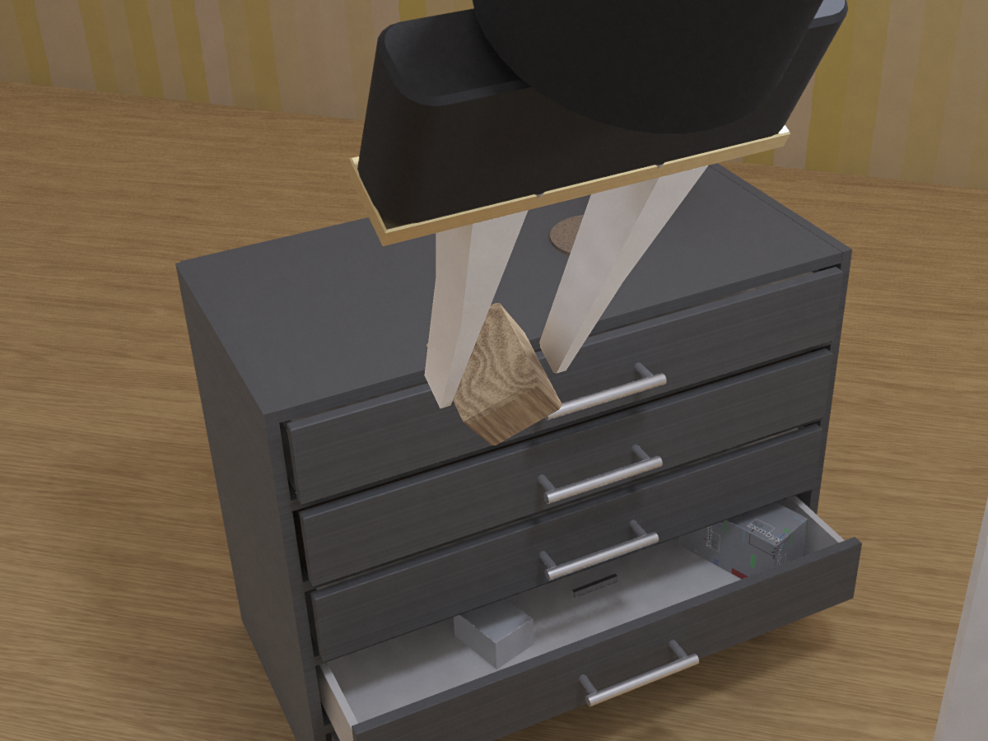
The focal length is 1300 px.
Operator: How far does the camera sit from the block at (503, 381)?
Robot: around 39.8cm
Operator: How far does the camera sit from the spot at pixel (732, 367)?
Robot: around 130.1cm
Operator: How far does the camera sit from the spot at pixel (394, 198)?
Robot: around 29.0cm
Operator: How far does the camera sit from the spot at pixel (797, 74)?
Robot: around 31.3cm
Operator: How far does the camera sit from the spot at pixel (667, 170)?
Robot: around 32.7cm
